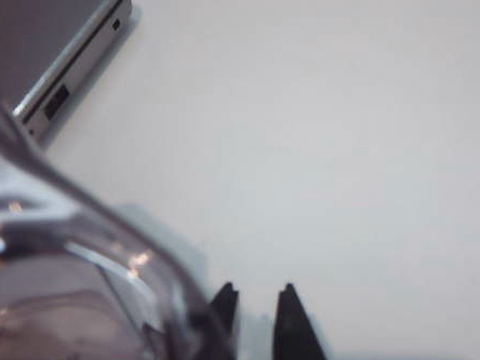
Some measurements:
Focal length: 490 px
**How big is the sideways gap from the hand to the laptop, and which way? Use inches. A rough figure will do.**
left 4

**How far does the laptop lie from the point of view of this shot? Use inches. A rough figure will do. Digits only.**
8

